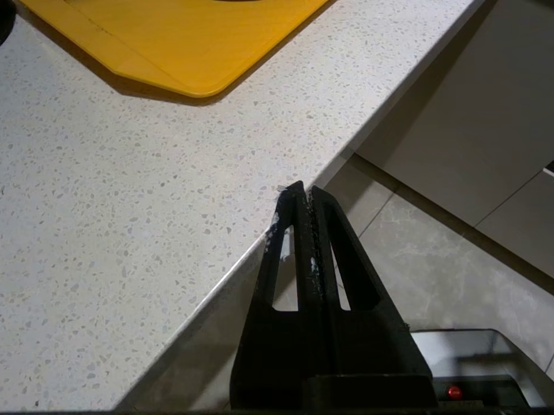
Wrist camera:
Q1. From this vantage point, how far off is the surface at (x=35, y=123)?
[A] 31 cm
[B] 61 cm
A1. A

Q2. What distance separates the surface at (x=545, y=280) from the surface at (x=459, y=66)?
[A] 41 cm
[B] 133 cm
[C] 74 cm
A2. C

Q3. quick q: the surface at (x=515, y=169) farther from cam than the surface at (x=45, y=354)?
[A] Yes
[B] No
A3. A

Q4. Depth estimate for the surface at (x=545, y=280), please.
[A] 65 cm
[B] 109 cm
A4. B

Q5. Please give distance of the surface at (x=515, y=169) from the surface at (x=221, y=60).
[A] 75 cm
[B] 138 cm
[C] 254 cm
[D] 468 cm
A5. A

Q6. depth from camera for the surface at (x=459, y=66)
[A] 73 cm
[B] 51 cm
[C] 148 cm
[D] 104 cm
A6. A

